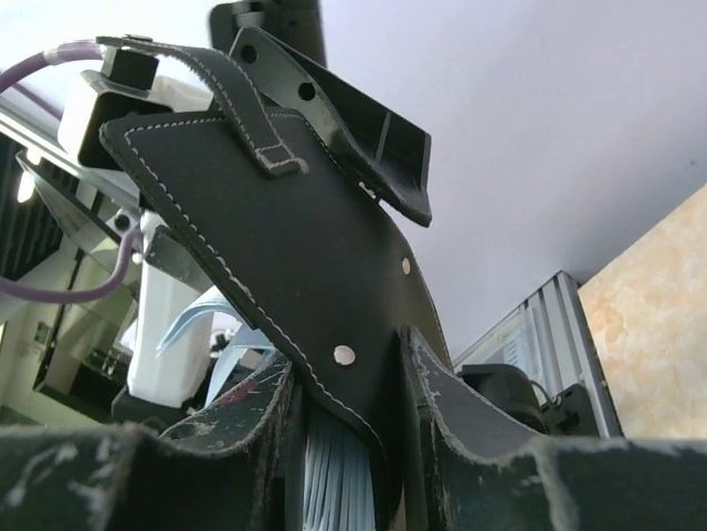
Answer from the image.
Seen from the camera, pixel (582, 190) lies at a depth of 0.617 m.
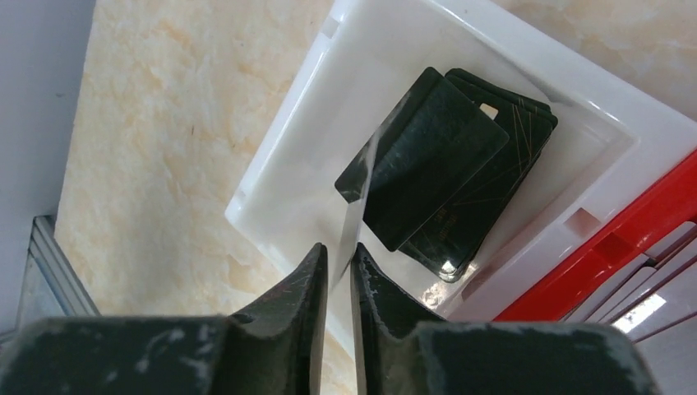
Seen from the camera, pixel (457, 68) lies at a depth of 0.172 m.
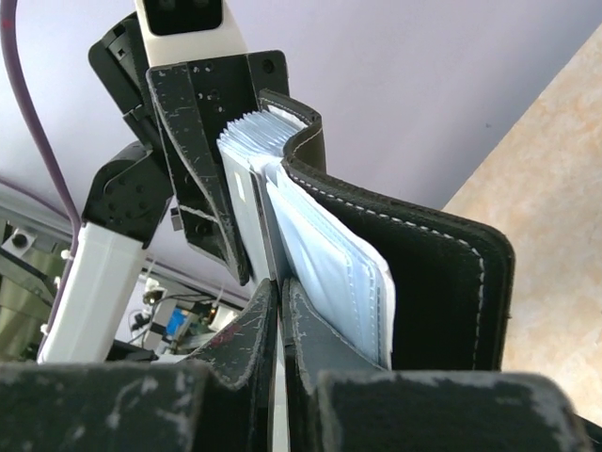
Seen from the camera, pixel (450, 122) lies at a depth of 0.615 m.
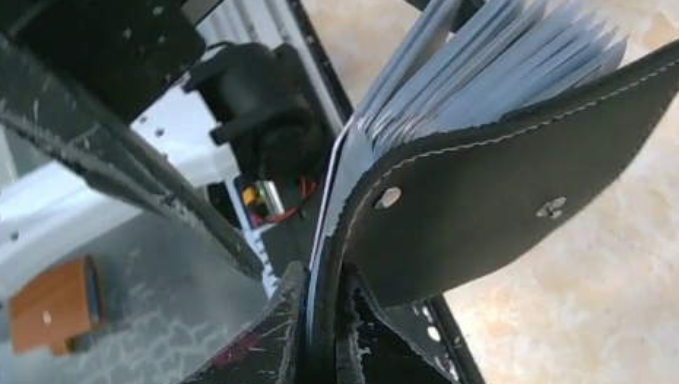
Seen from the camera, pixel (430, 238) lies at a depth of 0.145 m.
